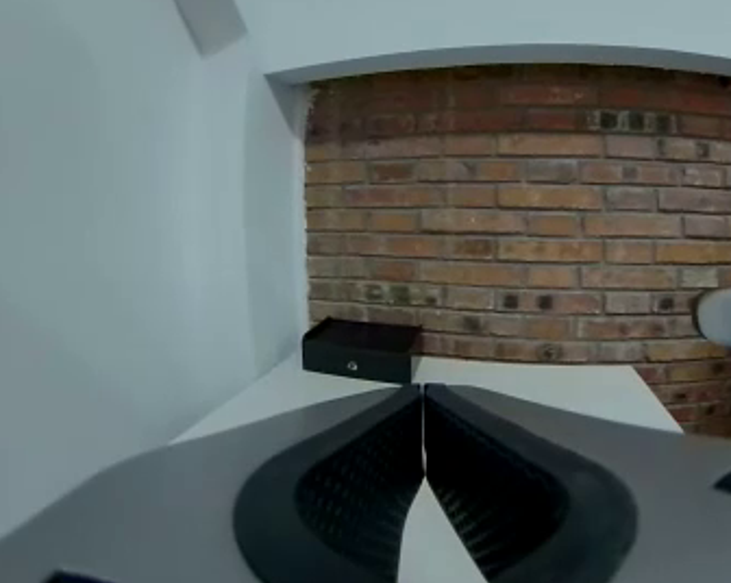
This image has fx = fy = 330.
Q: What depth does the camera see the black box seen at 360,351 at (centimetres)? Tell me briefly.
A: The estimated depth of the black box seen at 360,351 from the camera is 68.7 centimetres.
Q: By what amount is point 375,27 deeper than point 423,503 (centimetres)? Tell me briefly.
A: Depth-wise, point 375,27 exceeds point 423,503 by 11.7 centimetres.
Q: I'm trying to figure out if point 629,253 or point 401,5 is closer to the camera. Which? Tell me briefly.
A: Looking at point 629,253 and point 401,5, the camera sits closer to point 401,5.
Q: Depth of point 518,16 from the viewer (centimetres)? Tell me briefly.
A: Point 518,16 lies at roughly 41.4 centimetres from the camera.
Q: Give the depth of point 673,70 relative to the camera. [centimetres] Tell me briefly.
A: The estimated depth of point 673,70 from the camera is 42.8 centimetres.
